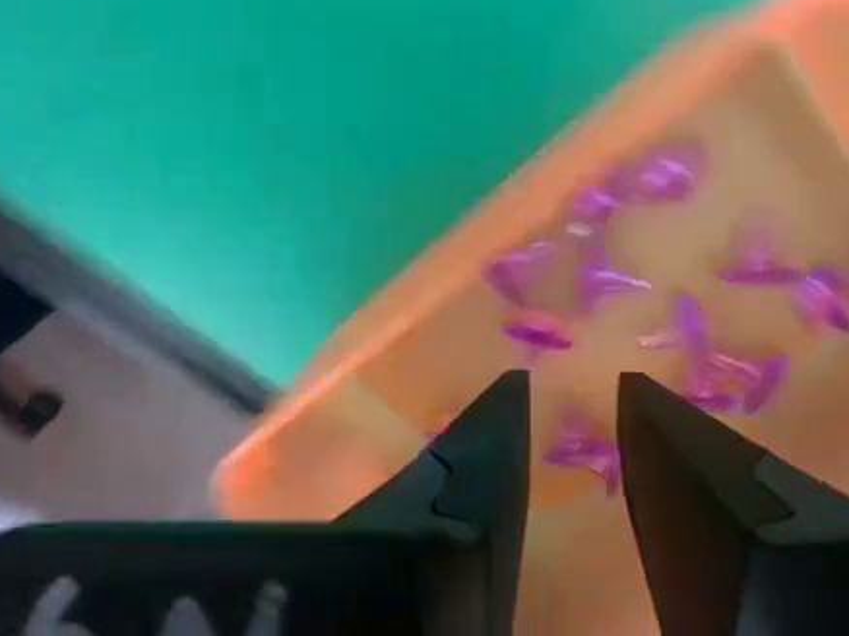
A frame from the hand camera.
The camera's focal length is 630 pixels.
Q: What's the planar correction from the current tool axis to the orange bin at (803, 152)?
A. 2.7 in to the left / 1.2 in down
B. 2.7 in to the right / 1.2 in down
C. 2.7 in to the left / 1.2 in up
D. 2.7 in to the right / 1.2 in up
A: D
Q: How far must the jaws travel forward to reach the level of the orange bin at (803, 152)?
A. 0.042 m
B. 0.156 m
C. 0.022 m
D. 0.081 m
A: D
